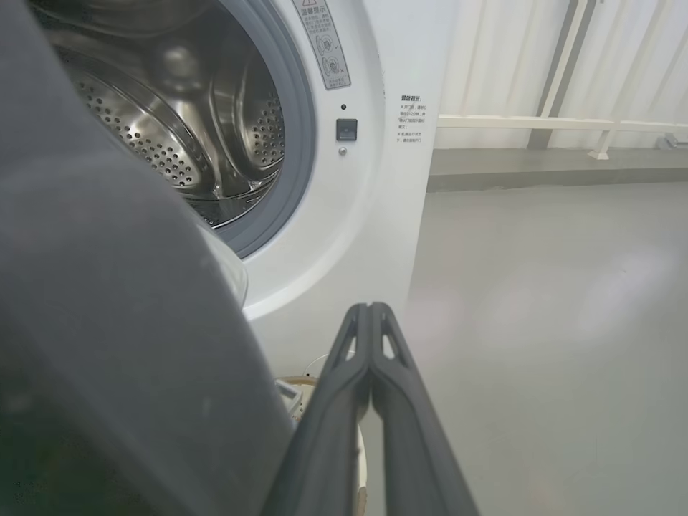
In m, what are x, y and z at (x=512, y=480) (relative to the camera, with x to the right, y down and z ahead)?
(0.249, 0.333, 0.512)

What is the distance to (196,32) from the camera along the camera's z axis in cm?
51.3

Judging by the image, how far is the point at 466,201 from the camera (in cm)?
118.6

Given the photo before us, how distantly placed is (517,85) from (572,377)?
3.442ft

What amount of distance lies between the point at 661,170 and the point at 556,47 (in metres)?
0.666

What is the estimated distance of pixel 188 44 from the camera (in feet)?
1.721

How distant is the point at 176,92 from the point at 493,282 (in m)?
0.762

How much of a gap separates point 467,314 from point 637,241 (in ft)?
2.238

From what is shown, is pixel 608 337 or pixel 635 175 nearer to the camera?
pixel 608 337

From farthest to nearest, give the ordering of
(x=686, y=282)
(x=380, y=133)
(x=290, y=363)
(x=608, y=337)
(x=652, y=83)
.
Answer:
(x=652, y=83) → (x=686, y=282) → (x=608, y=337) → (x=290, y=363) → (x=380, y=133)

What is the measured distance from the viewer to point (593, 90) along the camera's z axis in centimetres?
119.6

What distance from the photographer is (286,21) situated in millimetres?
283

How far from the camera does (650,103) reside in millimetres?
1228

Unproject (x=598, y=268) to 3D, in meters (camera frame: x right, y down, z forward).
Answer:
(0.686, 0.030, 0.901)

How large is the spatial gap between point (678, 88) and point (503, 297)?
124.4 centimetres

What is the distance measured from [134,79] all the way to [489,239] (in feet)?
2.921

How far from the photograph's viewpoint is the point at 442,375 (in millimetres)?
654

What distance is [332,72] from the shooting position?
1.024 ft

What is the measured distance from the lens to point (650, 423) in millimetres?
570

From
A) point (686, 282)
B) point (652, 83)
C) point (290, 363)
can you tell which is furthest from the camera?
point (652, 83)

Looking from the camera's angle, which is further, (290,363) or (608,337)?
(608,337)

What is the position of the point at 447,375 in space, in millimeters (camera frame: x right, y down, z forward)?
(191, 219, 652)

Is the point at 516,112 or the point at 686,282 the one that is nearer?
the point at 686,282
